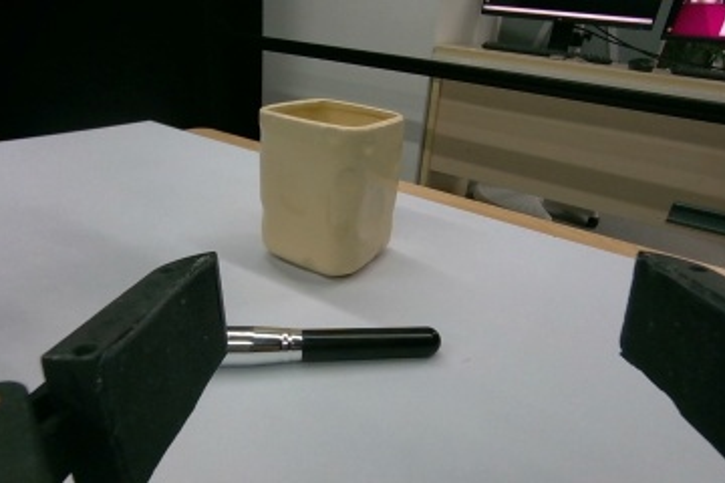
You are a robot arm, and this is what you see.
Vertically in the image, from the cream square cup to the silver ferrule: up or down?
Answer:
down
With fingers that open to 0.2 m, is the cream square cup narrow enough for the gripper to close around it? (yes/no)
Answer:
yes
